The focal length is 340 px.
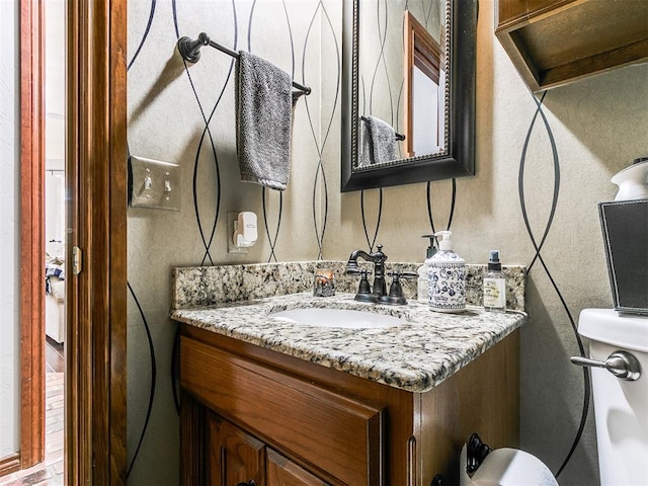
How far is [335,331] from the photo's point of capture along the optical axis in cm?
65

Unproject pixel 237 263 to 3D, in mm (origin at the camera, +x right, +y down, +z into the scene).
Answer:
(-259, 62, 1028)

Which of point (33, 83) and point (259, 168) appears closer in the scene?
point (259, 168)

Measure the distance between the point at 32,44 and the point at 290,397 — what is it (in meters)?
1.67

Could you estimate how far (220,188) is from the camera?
98cm

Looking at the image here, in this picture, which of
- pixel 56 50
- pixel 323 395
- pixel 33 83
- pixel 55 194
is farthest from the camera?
pixel 55 194

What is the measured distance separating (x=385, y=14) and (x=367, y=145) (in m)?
0.42

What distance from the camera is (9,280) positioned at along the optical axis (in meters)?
1.30

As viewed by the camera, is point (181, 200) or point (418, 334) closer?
point (418, 334)

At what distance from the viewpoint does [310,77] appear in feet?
4.19

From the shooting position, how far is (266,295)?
1.07 metres

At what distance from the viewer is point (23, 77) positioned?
1.31m

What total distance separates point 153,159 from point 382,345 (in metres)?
0.70

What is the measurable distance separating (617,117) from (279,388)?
2.93 ft

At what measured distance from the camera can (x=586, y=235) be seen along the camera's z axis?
0.77m

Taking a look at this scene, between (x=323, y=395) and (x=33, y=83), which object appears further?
(x=33, y=83)

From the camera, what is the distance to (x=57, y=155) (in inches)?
181

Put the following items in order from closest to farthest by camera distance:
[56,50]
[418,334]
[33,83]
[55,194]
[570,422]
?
[418,334] < [570,422] < [33,83] < [56,50] < [55,194]

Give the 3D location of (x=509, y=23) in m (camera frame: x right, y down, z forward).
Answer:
(0.33, -0.39, 0.61)

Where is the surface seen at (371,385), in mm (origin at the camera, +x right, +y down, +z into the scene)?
(65, 198, 477)

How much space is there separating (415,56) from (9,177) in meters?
1.51

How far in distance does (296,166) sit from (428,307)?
66 cm

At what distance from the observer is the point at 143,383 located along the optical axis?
0.82 m
